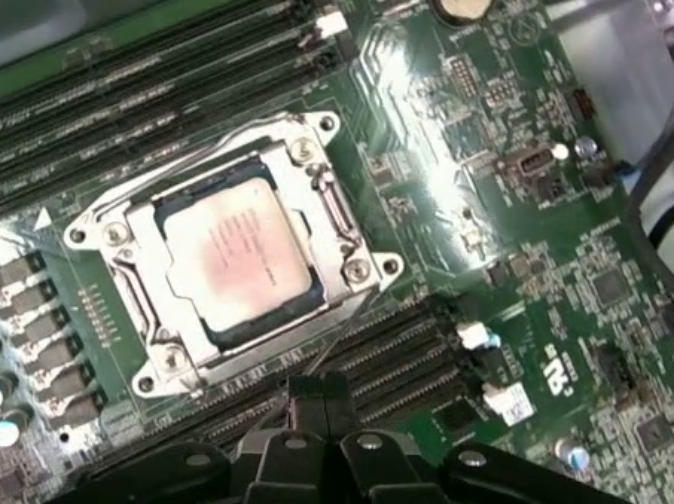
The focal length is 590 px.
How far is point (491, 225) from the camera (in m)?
0.218
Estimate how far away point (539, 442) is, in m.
0.216
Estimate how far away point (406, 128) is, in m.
0.215
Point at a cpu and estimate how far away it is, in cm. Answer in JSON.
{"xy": [234, 257], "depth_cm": 19.8}
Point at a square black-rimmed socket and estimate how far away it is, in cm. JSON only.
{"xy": [326, 194], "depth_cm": 20.5}
